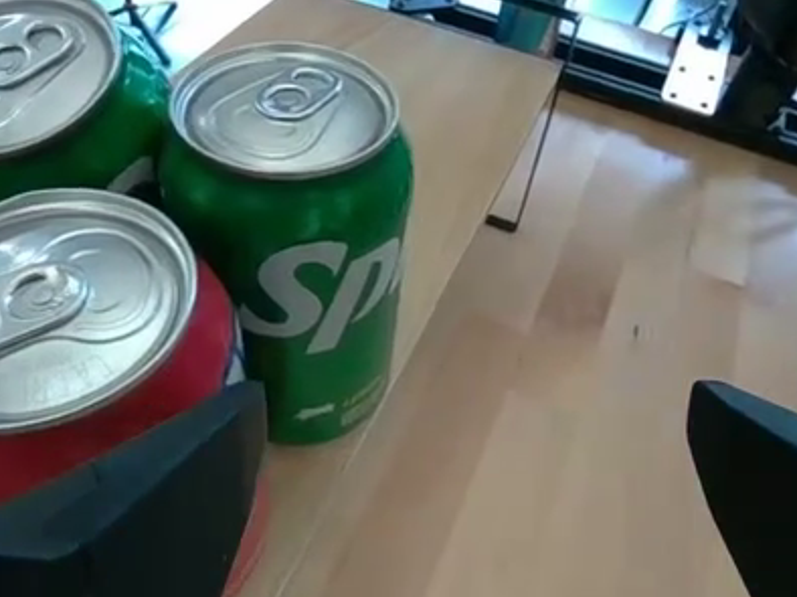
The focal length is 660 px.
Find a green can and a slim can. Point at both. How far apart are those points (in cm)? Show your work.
Green can: pixel (288, 154), depth ≈ 14.8 cm
Slim can: pixel (526, 33), depth ≈ 53.4 cm
Offset across the image ≈ 22.0 cm
Depth offset = 53.4 - 14.8 = 38.6 cm
Straight-line distance = √(offset across the image² + depth offset²) = √(22.0² + 38.6²) = 44.4 cm
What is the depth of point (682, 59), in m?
0.685
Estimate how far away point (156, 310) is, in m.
0.118
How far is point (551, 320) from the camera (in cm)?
47.3
